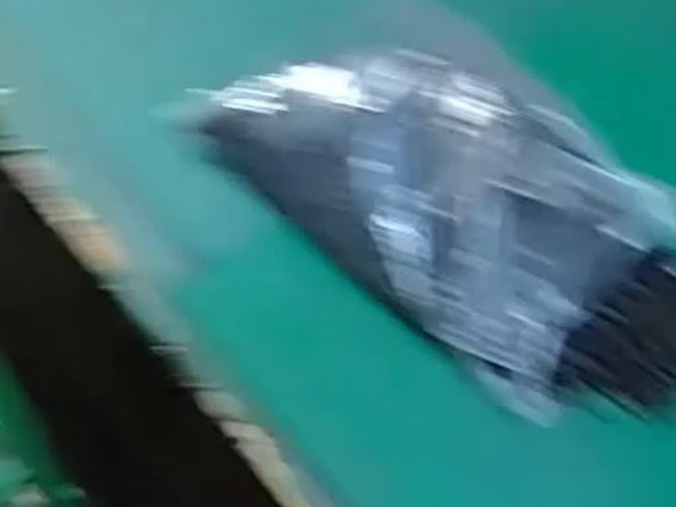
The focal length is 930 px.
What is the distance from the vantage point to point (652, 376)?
59.3cm

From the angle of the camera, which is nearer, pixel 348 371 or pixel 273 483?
pixel 273 483

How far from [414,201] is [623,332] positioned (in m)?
0.154

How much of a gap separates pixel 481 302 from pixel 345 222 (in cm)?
10.2

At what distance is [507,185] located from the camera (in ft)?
1.861

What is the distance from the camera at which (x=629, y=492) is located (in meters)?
0.574

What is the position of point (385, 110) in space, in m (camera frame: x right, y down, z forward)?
(0.029, -0.089, 0.587)

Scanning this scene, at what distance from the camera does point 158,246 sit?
2.162ft

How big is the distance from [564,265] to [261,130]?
21.7 centimetres

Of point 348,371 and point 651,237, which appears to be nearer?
point 651,237

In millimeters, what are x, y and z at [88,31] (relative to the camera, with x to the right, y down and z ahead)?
(-471, -420, 1739)

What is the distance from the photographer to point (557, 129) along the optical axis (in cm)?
57.7

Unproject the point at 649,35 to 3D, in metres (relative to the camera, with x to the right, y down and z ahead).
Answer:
(0.370, -0.260, 1.148)

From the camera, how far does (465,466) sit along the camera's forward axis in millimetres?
579

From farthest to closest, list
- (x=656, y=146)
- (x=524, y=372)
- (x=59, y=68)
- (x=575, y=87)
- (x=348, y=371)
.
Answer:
(x=59, y=68) > (x=575, y=87) > (x=656, y=146) > (x=348, y=371) > (x=524, y=372)

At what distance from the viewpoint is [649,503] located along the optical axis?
575 mm

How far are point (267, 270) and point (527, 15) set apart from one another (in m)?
0.880

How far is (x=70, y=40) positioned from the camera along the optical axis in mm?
1721

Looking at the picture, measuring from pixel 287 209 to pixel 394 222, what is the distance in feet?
0.274

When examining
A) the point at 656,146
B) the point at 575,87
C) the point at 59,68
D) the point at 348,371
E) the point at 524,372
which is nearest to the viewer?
the point at 524,372

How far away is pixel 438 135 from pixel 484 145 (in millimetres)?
28

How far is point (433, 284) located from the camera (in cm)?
57.5
